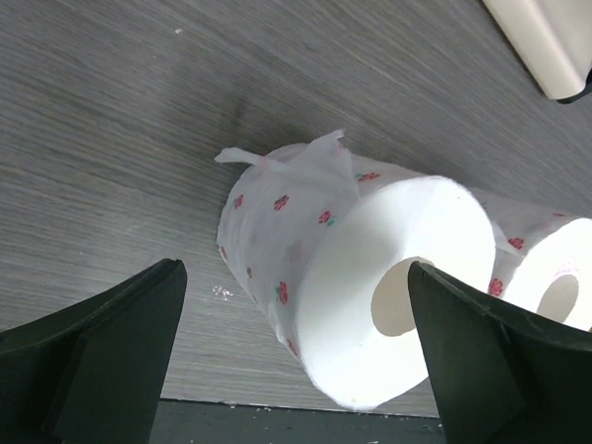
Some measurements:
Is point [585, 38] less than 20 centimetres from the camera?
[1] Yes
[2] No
2

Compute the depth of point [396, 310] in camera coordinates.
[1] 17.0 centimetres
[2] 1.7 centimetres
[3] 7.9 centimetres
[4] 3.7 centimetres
1

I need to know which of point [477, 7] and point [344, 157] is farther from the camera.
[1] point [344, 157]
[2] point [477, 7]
2

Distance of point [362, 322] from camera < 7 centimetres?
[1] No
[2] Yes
1

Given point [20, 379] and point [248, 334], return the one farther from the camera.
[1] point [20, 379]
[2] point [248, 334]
2

